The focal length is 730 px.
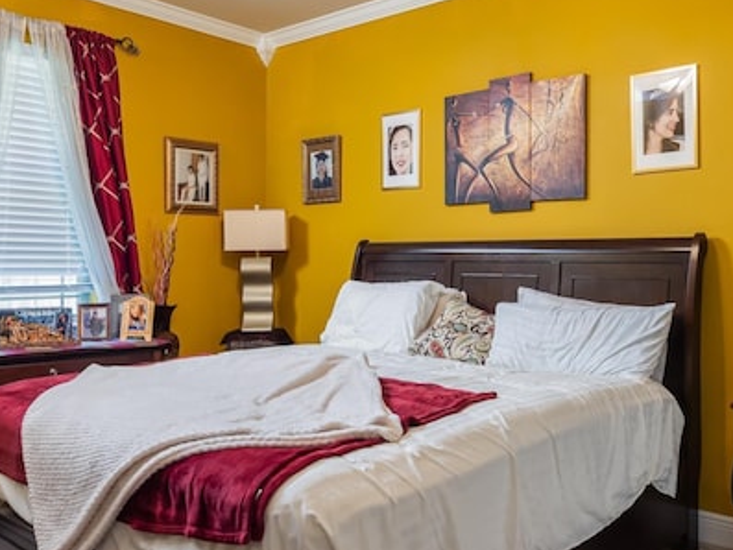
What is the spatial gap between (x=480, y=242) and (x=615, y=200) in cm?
76

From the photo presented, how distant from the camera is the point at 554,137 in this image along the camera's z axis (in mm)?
3679

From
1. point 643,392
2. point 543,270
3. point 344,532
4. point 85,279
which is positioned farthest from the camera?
point 85,279

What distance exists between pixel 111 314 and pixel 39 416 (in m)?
2.01

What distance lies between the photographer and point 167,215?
15.5 ft

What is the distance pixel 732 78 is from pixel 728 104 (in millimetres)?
110

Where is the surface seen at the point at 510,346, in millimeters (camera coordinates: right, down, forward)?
(649, 321, 3223)

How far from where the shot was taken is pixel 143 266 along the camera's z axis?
458 centimetres

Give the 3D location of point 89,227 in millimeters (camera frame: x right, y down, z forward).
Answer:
(-1577, -264, 4289)

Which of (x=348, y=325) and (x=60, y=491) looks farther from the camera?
(x=348, y=325)

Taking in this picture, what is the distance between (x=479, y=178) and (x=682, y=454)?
1.81 metres

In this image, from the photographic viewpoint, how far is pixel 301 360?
2799mm

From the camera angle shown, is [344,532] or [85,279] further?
[85,279]

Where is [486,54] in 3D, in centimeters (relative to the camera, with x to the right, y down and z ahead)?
(66, -121, 401)

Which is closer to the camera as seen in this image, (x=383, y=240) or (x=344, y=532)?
(x=344, y=532)

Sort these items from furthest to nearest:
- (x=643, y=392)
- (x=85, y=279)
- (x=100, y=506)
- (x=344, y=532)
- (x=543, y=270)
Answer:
(x=85, y=279)
(x=543, y=270)
(x=643, y=392)
(x=100, y=506)
(x=344, y=532)

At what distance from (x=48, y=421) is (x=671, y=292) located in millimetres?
2492

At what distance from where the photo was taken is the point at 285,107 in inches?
203

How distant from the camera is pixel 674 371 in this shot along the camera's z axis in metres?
3.07

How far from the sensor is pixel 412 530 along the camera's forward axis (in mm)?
1650

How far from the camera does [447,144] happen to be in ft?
13.7

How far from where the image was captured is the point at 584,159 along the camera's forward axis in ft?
11.7

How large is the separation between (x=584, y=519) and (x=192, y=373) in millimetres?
1495
